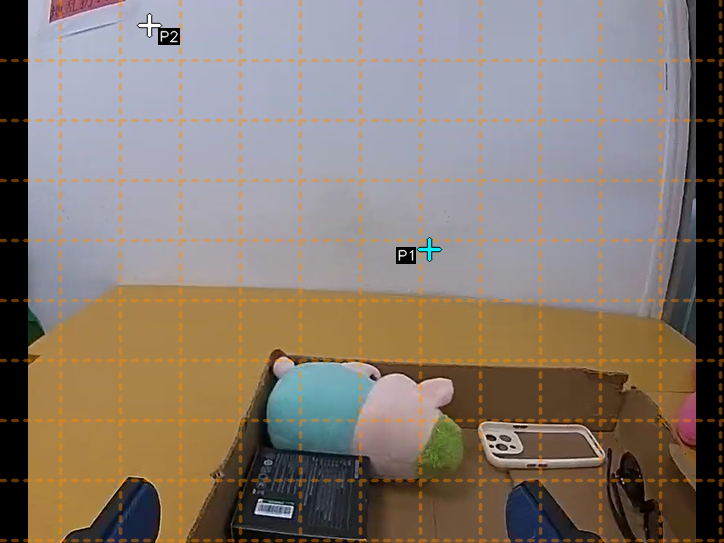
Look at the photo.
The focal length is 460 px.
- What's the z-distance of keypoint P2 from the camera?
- 84.4 centimetres
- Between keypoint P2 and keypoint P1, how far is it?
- 81.3 centimetres
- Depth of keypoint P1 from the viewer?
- 98.6 centimetres
